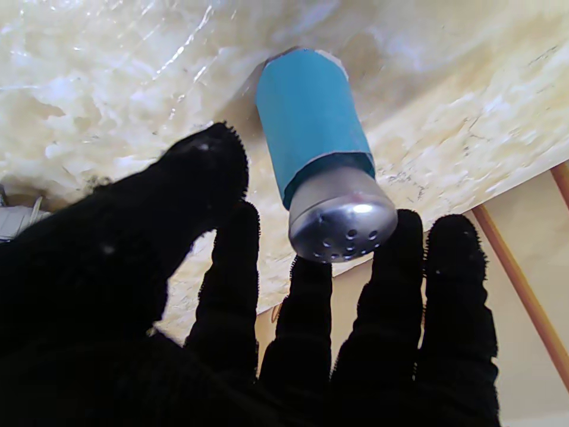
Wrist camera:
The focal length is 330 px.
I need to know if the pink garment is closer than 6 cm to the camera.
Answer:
Not visible
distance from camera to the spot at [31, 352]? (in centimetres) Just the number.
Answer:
4.7
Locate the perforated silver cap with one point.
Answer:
[343, 212]
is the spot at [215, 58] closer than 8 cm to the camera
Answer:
No
